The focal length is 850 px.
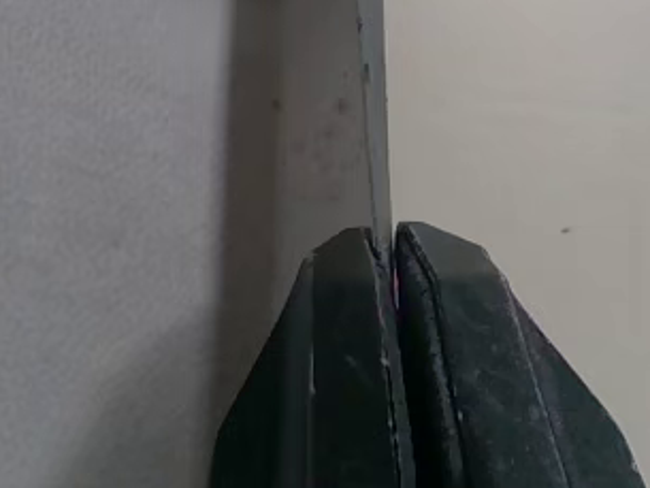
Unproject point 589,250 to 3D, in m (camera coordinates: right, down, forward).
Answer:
(0.040, 0.001, 0.127)

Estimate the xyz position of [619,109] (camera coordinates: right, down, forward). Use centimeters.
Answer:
(4.9, -2.2, 13.9)

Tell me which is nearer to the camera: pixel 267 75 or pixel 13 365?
pixel 13 365

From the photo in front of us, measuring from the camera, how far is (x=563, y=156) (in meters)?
0.13

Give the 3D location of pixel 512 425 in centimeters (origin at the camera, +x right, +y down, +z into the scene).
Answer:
(1.4, 1.4, 6.5)

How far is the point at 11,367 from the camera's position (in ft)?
0.30

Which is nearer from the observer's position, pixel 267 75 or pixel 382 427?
pixel 382 427

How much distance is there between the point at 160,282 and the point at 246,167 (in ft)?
0.07

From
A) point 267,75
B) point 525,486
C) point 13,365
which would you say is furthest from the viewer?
point 267,75

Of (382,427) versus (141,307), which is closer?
(382,427)

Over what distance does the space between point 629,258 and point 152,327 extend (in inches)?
2.85

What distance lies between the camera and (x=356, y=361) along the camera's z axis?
0.230ft

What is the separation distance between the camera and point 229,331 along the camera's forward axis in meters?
0.10

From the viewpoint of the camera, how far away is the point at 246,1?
13.1cm

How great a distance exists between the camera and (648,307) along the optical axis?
12.6 cm

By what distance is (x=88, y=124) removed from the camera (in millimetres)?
110

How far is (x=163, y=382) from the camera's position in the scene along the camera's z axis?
10.0 centimetres

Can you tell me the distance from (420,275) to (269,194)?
4.2cm

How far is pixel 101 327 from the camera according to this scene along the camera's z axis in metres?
0.10

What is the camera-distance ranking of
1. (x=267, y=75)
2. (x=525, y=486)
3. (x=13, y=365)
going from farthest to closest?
(x=267, y=75)
(x=13, y=365)
(x=525, y=486)

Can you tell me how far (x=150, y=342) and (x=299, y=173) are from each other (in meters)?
0.03

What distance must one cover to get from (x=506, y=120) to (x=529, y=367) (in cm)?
6.8
